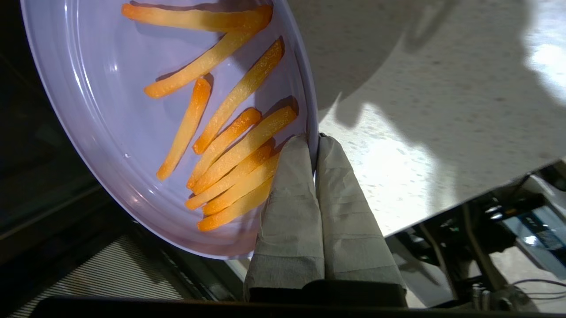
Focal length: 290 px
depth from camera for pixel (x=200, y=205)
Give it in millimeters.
approx. 187 mm
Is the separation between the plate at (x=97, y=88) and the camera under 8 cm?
no
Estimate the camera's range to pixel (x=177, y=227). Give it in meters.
approx. 0.187 m
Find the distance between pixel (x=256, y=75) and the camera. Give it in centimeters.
approx. 14.1 cm
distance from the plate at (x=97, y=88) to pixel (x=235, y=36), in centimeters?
approx. 10.9 cm
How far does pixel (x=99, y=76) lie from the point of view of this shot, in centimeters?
approx. 18.4 cm
